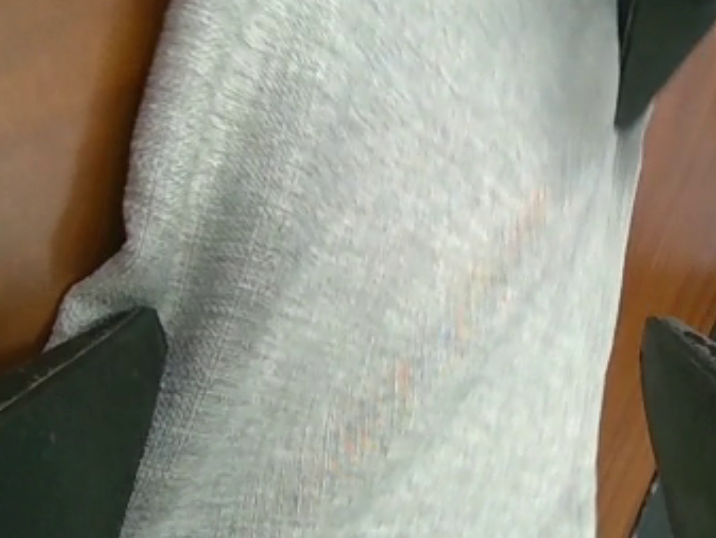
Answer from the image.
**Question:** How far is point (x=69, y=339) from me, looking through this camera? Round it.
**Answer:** It's about 5in away.

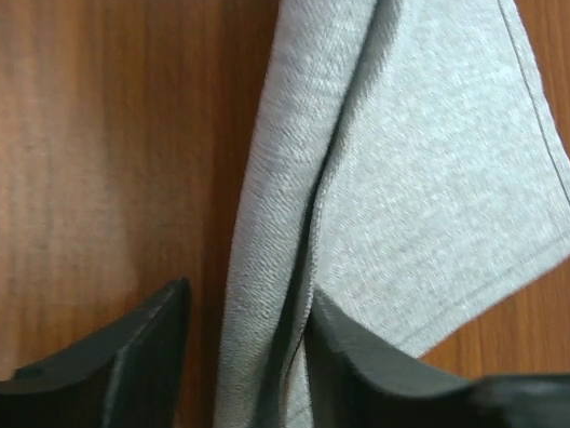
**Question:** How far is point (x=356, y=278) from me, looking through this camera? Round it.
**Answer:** It's about 7in away.

